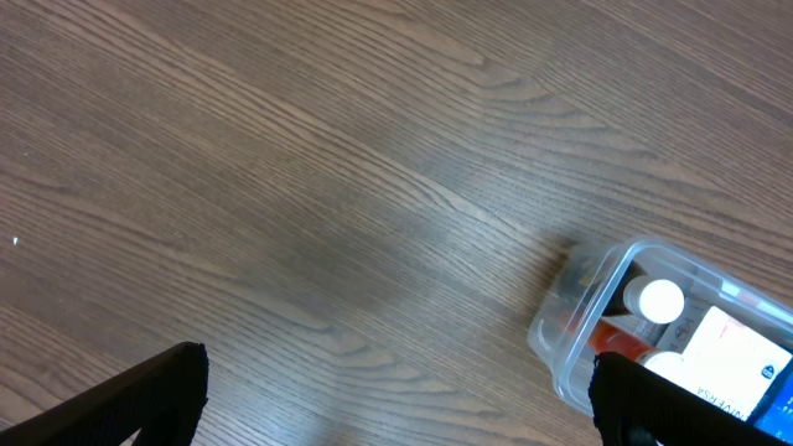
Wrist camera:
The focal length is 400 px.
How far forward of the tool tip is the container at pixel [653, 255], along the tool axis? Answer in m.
roughly 0.181m
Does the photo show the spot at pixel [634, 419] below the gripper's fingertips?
yes
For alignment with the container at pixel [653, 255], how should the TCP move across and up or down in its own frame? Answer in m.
0.186m to the right; 0.077m down
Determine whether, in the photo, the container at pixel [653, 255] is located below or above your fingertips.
above
